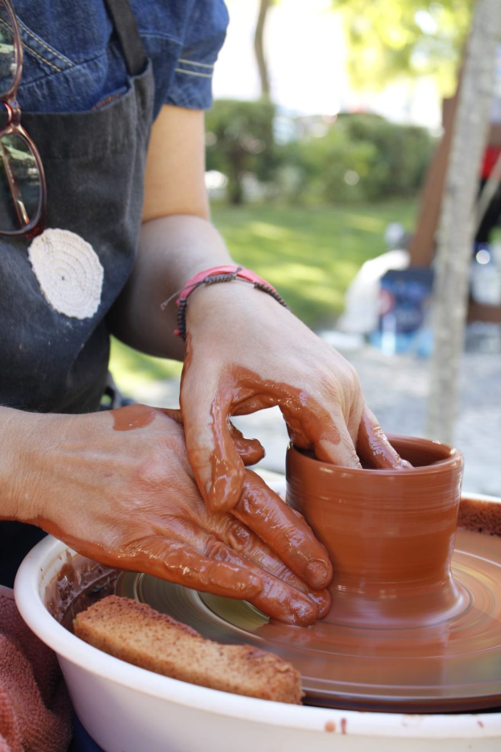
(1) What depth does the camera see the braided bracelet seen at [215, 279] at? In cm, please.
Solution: 69.1 cm.
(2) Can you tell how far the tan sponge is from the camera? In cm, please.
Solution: 59.3 cm.
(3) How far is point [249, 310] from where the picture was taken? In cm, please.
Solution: 67.1 cm.
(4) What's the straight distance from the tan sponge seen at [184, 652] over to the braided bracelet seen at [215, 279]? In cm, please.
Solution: 22.3 cm.
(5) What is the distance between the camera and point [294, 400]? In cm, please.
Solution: 64.2 cm.
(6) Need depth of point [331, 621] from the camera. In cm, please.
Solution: 63.6 cm.
